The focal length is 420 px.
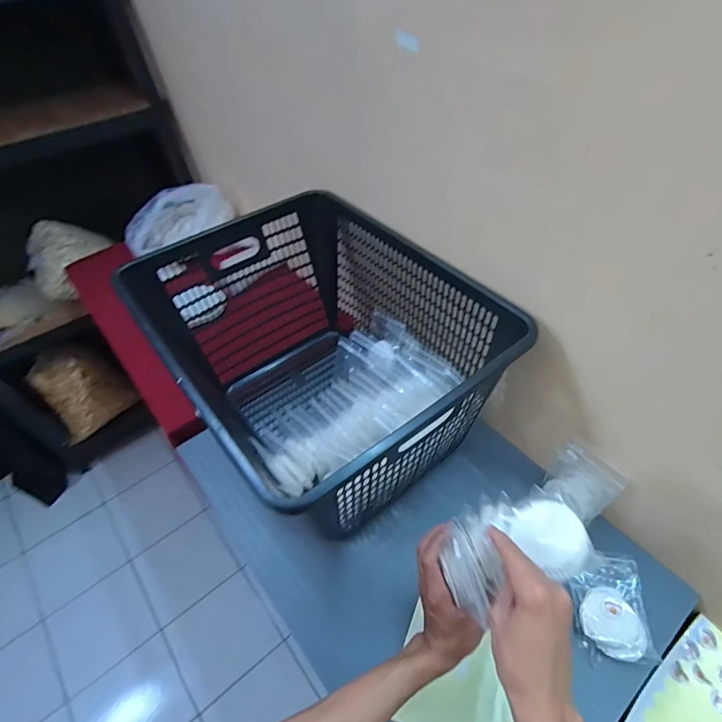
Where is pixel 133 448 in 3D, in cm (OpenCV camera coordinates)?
(-100.5, 40.2, 193.8)

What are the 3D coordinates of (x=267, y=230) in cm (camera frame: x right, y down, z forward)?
(-17.4, -24.6, 84.8)

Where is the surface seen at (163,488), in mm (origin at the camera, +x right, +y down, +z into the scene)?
(-819, 543, 1797)

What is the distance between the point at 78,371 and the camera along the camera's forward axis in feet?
5.59

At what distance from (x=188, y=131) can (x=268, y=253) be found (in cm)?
72.7

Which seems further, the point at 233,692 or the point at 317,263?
the point at 233,692

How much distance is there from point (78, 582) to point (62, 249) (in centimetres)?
120.9

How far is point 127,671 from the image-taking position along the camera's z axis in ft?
4.58

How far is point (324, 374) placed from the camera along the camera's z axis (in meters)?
0.96

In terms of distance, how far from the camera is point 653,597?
22.08 inches

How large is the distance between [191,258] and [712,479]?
912 mm

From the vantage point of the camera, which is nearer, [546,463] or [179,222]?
[546,463]

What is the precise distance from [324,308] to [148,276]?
1.192 feet

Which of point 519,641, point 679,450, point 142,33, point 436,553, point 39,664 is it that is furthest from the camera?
point 39,664

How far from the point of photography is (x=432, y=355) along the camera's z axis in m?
0.78

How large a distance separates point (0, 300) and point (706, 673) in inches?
80.91

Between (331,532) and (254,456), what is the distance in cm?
18.0

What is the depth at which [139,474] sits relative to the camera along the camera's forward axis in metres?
1.85

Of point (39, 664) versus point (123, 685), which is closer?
point (123, 685)

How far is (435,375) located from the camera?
0.76m

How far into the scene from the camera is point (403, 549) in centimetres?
70.2

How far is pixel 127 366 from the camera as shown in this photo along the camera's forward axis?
145.7 cm

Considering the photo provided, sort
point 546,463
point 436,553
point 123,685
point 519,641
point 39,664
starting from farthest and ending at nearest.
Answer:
1. point 39,664
2. point 123,685
3. point 546,463
4. point 436,553
5. point 519,641
